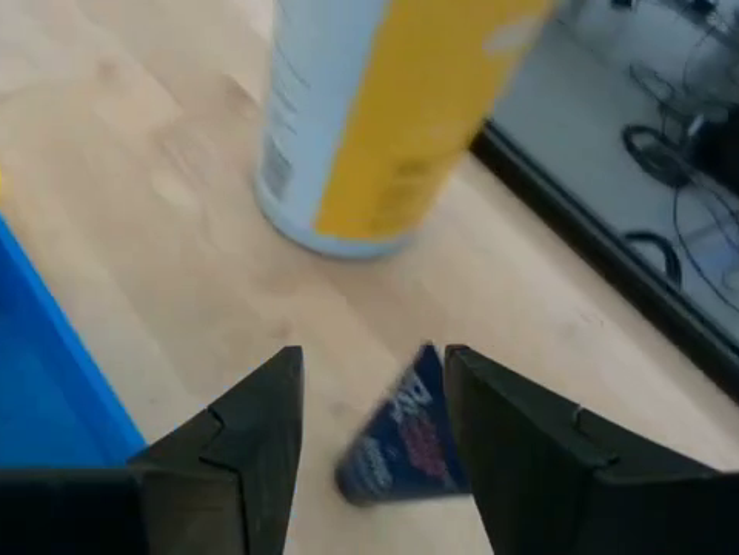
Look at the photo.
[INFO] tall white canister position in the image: (384, 116)
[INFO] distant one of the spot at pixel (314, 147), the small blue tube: the spot at pixel (314, 147)
